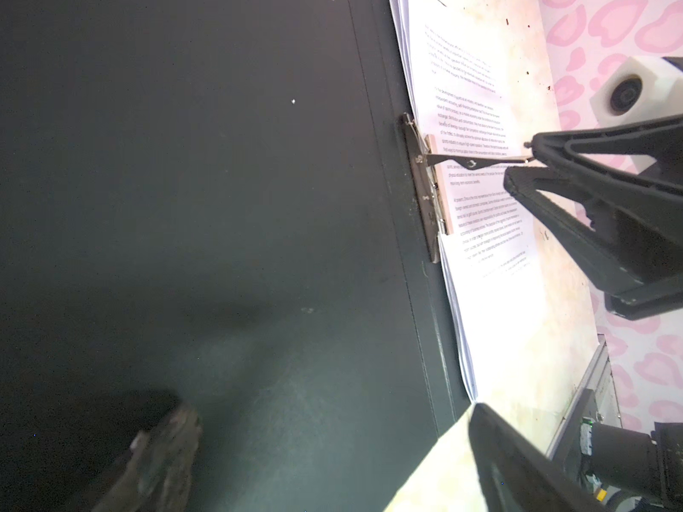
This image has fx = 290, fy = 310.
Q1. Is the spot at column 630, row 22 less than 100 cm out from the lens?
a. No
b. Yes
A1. b.

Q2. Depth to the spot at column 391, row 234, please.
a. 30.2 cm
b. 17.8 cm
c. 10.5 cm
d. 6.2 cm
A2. b.

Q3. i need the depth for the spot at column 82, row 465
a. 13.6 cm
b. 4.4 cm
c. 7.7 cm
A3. c.

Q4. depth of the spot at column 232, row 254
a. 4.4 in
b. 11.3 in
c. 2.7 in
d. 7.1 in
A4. a.

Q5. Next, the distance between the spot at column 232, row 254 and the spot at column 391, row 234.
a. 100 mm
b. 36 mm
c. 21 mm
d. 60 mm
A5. a.

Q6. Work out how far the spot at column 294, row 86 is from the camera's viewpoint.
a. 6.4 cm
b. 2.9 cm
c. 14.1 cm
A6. c.

